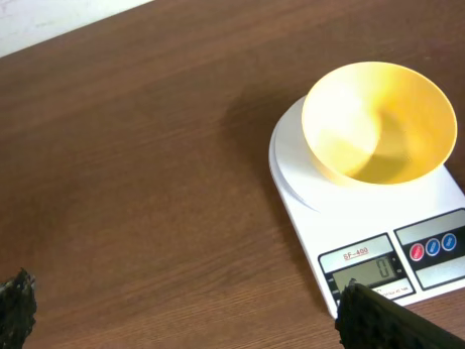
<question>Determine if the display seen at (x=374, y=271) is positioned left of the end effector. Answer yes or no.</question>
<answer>no</answer>
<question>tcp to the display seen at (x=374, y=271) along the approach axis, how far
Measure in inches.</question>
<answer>6.2 inches</answer>
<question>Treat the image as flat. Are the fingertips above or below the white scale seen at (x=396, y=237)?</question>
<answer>below</answer>
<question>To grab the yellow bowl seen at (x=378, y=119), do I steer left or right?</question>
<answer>right</answer>
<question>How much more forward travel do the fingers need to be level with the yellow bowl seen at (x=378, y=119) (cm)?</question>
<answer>24.1 centimetres</answer>
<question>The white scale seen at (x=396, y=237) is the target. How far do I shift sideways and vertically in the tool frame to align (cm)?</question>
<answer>18.7 centimetres to the right, 10.3 centimetres down</answer>
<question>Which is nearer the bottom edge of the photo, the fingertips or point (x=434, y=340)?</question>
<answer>point (x=434, y=340)</answer>
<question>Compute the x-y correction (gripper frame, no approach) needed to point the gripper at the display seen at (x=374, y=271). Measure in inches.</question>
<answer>6.5 inches to the right, 5.1 inches down</answer>
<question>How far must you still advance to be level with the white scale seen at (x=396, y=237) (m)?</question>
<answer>0.173 metres</answer>
